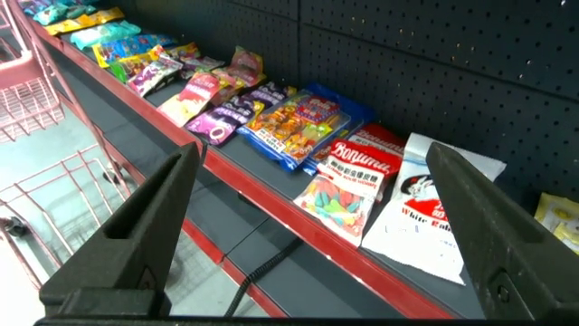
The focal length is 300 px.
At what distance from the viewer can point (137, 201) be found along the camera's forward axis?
3.55 inches

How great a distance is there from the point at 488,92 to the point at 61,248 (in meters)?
1.318

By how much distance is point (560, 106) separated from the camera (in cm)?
44.0

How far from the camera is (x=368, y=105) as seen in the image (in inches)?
25.97

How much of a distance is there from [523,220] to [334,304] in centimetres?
79.0

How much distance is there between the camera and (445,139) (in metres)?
0.583

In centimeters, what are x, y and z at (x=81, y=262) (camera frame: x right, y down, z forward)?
(-5.0, 2.3, 7.2)

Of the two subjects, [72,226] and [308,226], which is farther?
[72,226]

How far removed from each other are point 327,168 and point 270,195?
0.366 feet

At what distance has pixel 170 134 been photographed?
693mm

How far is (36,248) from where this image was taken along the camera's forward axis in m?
1.046

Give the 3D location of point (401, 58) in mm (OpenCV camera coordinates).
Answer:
(203, -199, 554)

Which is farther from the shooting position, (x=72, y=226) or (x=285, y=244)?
(x=72, y=226)

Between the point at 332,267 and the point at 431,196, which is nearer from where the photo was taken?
the point at 431,196

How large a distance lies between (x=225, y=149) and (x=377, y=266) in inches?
14.16

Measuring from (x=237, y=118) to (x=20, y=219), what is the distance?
0.973 metres

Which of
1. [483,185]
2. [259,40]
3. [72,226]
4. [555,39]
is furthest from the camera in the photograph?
[72,226]

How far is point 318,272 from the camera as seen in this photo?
84.9cm

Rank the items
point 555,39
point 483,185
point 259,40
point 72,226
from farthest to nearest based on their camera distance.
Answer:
1. point 72,226
2. point 259,40
3. point 555,39
4. point 483,185

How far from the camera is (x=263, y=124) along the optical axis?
614 millimetres

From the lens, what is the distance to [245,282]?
2.720ft

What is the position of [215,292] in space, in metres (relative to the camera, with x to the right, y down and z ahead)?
(-0.234, 0.388, 0.923)

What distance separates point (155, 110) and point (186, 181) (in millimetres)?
687
